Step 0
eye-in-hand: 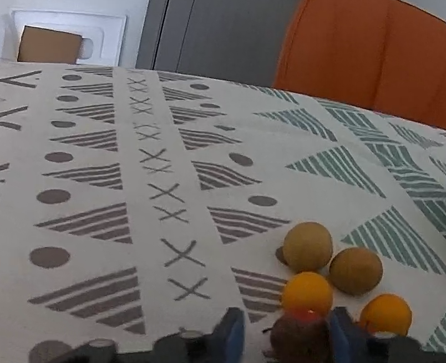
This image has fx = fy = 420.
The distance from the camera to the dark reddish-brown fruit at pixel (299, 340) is 14 centimetres.
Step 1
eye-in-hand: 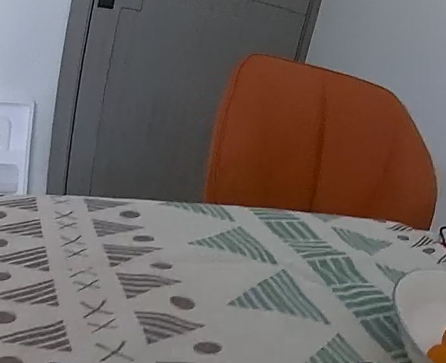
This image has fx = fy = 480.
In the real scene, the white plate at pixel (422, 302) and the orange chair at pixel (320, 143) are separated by 51 centimetres, point to point.
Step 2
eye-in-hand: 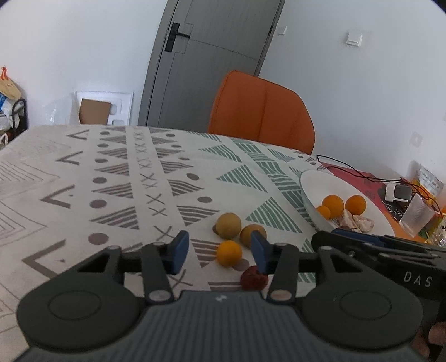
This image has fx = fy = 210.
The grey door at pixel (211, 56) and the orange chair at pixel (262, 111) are 95 centimetres apart.
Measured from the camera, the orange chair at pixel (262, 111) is 75 centimetres away.
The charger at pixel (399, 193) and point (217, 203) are 63 centimetres apart.
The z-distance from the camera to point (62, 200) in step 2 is 17 centimetres.
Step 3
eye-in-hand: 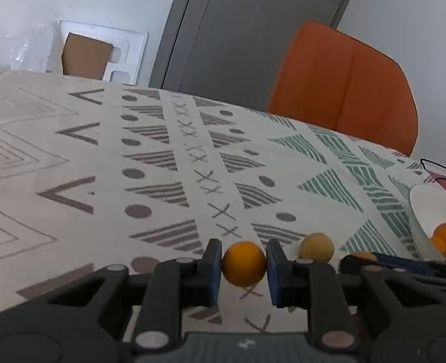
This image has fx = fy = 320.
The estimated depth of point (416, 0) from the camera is 100 centimetres.
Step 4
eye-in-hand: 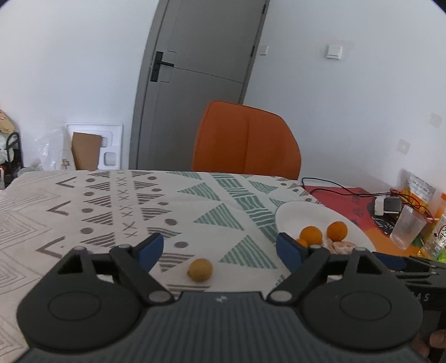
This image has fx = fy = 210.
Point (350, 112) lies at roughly 82 centimetres from the camera.
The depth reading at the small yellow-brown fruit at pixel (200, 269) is 21 centimetres.
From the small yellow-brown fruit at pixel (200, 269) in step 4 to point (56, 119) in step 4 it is 161 centimetres.
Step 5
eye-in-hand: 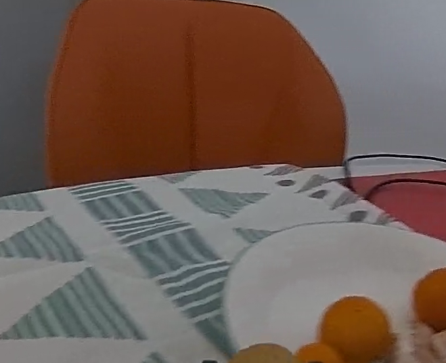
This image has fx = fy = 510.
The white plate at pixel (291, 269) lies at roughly 29 centimetres from the camera.
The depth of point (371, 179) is 54 centimetres.
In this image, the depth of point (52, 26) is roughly 145 centimetres.
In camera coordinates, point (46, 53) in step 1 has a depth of 146 centimetres.
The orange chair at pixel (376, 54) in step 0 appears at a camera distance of 72 centimetres.
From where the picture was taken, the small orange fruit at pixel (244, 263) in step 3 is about 13 centimetres away.
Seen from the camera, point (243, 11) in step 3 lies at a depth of 141 centimetres.
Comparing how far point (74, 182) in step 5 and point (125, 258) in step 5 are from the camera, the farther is point (74, 182) in step 5.
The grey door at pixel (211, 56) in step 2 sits 135 centimetres from the camera.
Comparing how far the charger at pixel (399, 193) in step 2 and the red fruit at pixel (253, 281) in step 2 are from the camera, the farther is the charger.
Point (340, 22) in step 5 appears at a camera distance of 111 centimetres.
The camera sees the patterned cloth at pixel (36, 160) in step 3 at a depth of 22 centimetres.
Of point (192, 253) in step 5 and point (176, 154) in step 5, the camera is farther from point (176, 154) in step 5.
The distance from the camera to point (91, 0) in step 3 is 123 centimetres.
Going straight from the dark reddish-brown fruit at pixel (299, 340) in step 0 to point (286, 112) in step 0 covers 29 centimetres.
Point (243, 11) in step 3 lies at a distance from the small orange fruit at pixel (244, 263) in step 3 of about 156 centimetres.
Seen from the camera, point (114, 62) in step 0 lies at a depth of 152 centimetres.
